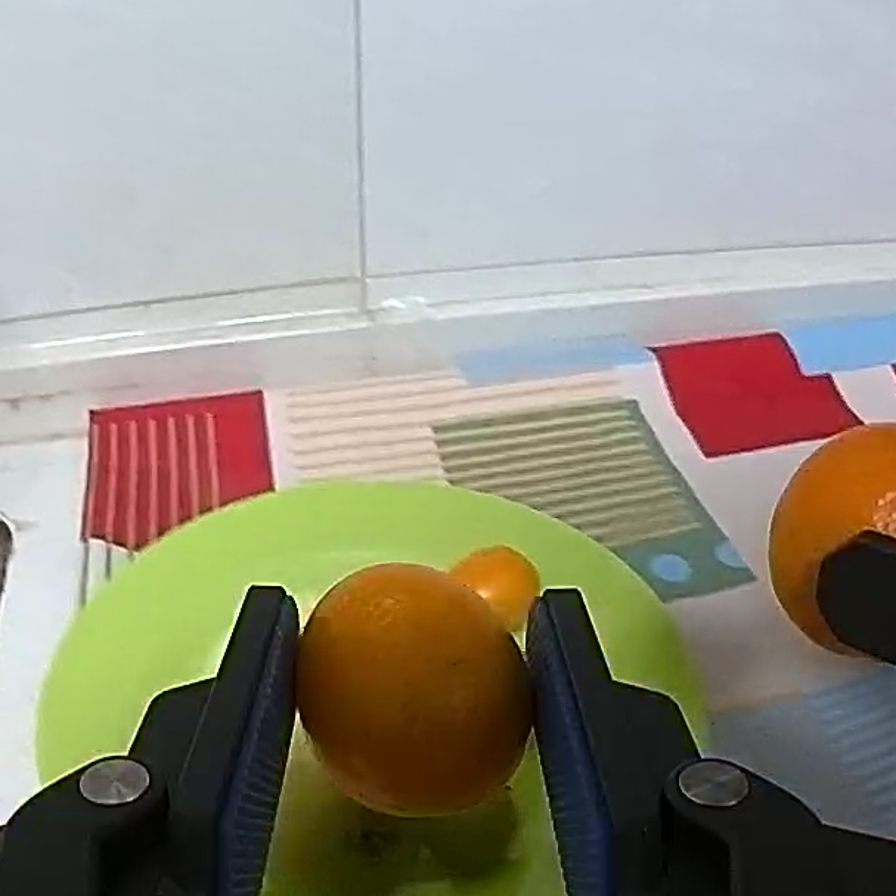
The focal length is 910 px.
> If something struck the green plate @ column 155, row 629 on its left as seen in the photo, would the green plate @ column 155, row 629 move toward the middle or the edge of the frame?
the middle
> Would a gripper nudging the green plate @ column 155, row 629 straight to the image's closest side edge push it right or left?
left
